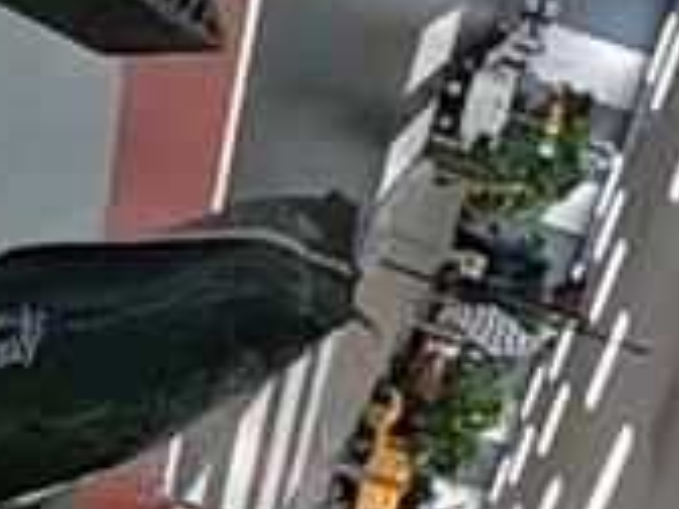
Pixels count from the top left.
Say how much deeper pixel (527, 256) sits than pixel (58, 94). Use metres. Roughly is fine. Answer in a sentence.
=> It's 9.1 metres farther away.
Given pixel (284, 147) and pixel (6, 90), return the one farther from the camera. Tell me briefly.
=> Pixel (284, 147), by depth.
From the camera, how far is pixel (523, 373), in metres? Roughly is fine. Answer in a sentence.
=> The camera is 10.8 metres from pixel (523, 373).
What's the depth to pixel (450, 167), in metres? Roughly is fine. Answer in a sentence.
=> That's 9.0 metres.
Give me the range from the camera to pixel (127, 220). Use metres. Roughly is fine. Tell me briefly.
=> Roughly 3.0 metres from the viewpoint.
What distance is there between pixel (450, 167) and pixel (523, 373), in metres? Roughly is fine. Answer in a sentence.
=> They're about 3.2 metres apart.
